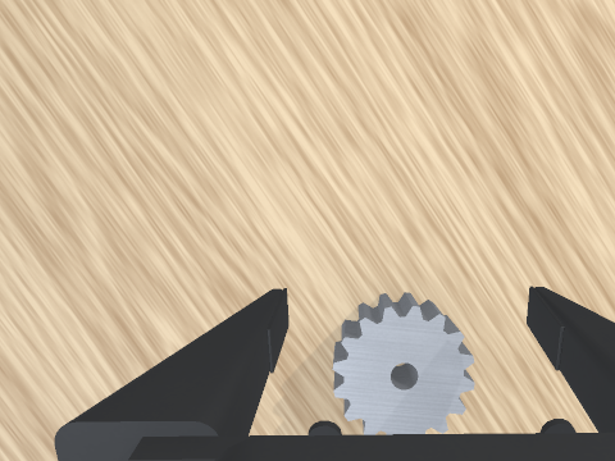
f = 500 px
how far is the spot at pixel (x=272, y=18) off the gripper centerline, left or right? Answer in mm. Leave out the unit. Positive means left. 44
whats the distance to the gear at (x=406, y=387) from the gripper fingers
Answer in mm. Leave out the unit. 37
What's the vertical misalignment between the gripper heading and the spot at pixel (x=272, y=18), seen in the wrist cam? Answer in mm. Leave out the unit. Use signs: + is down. -80
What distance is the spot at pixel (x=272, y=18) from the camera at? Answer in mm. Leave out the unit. 171
